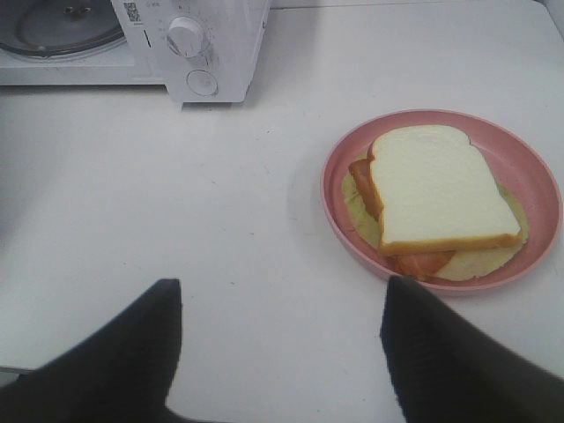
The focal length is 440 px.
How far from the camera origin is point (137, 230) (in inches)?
17.50

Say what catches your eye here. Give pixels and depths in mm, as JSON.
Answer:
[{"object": "sandwich", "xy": [436, 189], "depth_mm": 378}, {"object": "pink plate", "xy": [339, 168], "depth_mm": 444}]

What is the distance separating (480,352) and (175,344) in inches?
2.81

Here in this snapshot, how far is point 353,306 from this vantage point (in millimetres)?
371

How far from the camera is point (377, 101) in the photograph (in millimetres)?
534

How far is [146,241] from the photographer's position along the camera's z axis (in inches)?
17.11

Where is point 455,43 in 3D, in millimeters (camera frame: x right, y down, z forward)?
(230, -202, 594)

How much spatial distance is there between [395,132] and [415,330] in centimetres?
34.7

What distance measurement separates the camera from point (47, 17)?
0.617m

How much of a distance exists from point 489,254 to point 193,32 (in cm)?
34.4

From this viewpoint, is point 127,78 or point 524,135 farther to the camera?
point 127,78

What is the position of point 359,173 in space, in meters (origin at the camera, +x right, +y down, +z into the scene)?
(0.073, -0.021, 0.414)

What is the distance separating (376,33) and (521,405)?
628mm

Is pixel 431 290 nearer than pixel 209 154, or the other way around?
pixel 431 290

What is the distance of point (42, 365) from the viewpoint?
367 mm

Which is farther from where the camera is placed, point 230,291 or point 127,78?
point 127,78

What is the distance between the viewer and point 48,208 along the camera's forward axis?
0.475m

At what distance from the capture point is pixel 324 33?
64.0 centimetres
